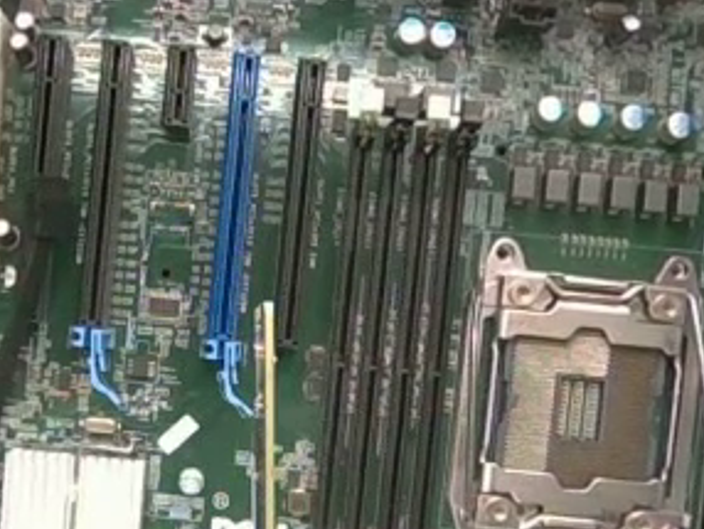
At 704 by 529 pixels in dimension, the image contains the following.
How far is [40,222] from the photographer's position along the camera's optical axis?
0.282m

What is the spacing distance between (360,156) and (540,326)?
7.8 centimetres

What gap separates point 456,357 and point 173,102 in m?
0.121

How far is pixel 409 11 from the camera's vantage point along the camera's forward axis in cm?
32.5

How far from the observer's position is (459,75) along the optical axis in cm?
32.5

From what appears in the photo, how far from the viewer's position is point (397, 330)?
12.34 inches

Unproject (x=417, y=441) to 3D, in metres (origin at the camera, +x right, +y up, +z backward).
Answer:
(0.020, -0.057, -0.311)

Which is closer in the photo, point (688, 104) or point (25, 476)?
point (25, 476)

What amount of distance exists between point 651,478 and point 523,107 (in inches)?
4.95

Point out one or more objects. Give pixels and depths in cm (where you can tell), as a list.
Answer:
- ram (269, 488)
- empty CPU socket (579, 399): 31.8 cm

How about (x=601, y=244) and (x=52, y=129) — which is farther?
(x=601, y=244)

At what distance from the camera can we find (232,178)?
30.7 centimetres

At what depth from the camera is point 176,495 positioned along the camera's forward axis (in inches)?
11.90

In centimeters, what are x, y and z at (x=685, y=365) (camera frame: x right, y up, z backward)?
(10.5, -3.3, -32.3)

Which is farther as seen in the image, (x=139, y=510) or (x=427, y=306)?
(x=427, y=306)

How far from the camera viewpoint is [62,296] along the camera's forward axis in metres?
0.303

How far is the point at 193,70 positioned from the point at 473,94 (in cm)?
9.0

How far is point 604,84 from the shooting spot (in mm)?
331
